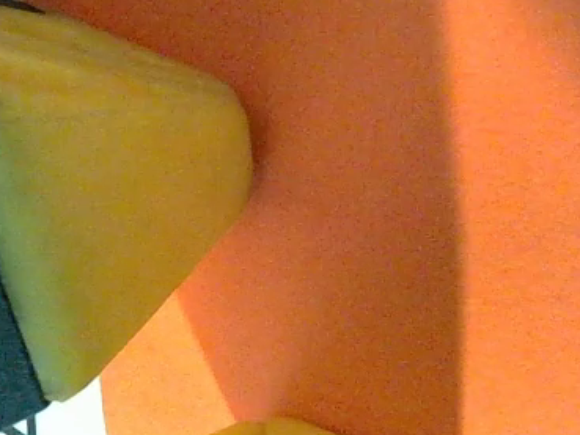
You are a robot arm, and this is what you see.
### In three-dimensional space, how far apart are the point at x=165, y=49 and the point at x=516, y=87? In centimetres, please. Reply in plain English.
Straight-line distance, the point at x=165, y=49 to the point at x=516, y=87: 5.3 centimetres.

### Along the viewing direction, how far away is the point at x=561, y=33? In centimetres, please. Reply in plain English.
The range from the camera to the point at x=561, y=33 is 6.3 centimetres.

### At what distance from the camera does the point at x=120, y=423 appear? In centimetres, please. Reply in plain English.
The distance between the lens and the point at x=120, y=423 is 11.7 centimetres.

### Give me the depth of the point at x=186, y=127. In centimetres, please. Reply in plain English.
Measured from the camera, the point at x=186, y=127 is 7.1 centimetres away.

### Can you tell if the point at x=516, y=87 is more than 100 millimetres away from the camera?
Nope.

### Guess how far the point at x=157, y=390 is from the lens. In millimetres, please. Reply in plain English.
Relative to the camera, the point at x=157, y=390 sits at a depth of 109 millimetres.

